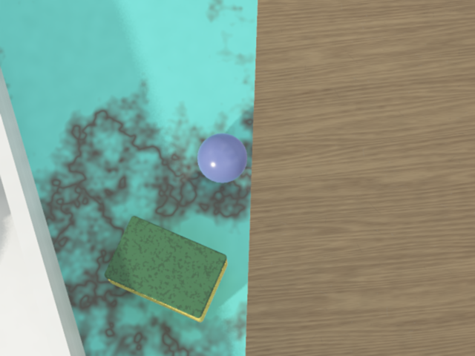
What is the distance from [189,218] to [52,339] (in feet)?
0.541

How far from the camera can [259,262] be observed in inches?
62.25

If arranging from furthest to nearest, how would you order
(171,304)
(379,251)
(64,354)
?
(379,251) > (171,304) > (64,354)

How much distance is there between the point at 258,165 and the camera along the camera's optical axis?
5.336 ft

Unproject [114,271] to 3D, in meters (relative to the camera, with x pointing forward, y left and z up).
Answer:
(0.718, 0.100, -0.076)

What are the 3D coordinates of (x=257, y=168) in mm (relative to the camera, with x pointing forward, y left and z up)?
(1625, -36, 17)

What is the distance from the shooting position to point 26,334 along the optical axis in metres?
0.742

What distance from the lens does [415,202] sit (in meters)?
1.608

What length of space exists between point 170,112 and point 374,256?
869 millimetres

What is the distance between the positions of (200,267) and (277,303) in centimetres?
86.3

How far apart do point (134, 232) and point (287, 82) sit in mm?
984

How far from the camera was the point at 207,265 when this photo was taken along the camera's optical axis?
0.719 m

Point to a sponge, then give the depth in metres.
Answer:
(166, 268), 0.719 metres

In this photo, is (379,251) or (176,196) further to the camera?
(379,251)

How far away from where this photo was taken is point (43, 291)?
679 mm

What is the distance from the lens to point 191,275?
0.717 metres

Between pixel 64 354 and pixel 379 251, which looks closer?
pixel 64 354

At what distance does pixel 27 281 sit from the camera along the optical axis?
753 mm
